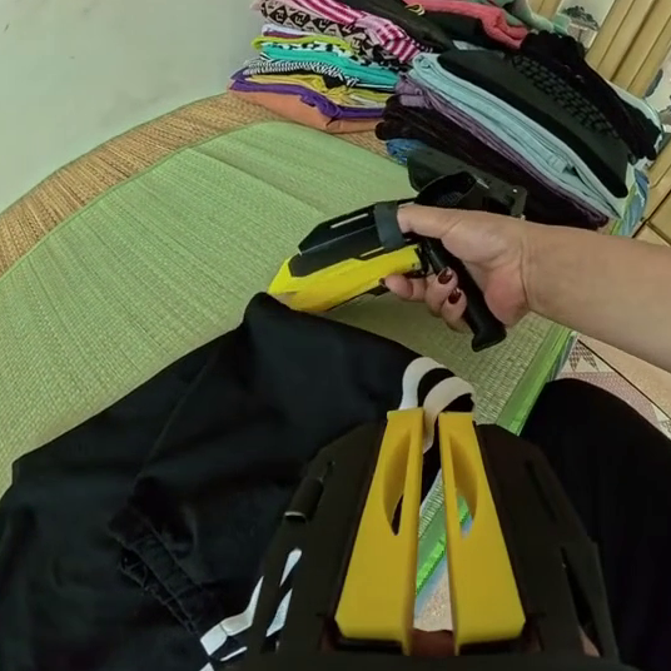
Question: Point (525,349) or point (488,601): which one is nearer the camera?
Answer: point (488,601)

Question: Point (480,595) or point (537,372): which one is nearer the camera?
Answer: point (480,595)

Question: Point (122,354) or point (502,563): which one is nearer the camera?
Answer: point (502,563)

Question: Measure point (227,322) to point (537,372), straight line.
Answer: 17.0 inches

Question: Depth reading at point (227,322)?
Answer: 19.3 inches

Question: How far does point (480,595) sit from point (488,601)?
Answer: 0.1 inches

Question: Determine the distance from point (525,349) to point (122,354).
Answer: 22.3 inches

